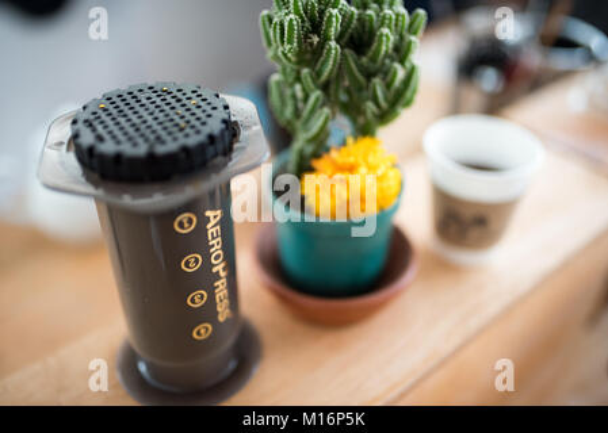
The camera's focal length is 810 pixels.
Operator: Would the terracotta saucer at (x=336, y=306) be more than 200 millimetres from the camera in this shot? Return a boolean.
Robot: true
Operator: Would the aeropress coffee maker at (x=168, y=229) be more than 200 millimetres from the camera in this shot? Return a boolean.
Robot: true
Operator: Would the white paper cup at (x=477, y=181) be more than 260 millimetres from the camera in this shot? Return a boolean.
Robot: true
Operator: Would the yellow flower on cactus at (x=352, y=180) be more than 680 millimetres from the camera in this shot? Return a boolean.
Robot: false
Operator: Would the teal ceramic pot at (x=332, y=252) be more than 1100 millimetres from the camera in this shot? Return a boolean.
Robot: false
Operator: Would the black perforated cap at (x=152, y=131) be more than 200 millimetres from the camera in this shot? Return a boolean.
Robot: true
